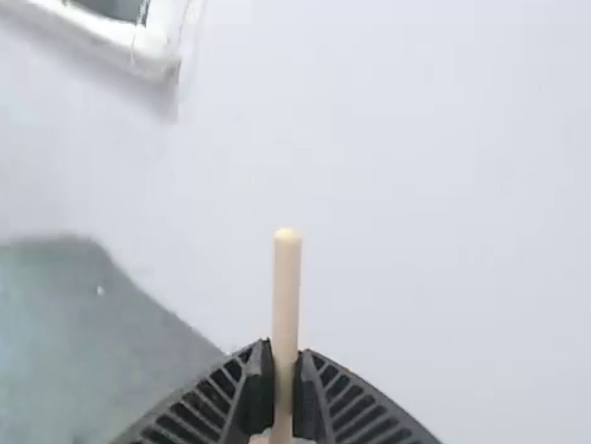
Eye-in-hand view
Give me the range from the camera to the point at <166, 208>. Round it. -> It's 65 cm away.
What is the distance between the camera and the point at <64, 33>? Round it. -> It's roughly 68 cm from the lens.
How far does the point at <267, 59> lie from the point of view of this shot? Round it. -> About 54 cm from the camera.
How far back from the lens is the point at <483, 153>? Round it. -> I'd estimate 44 cm.
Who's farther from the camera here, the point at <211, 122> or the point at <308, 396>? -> Probably the point at <211, 122>.
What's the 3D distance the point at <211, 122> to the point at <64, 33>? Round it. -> It comes to 23 cm.
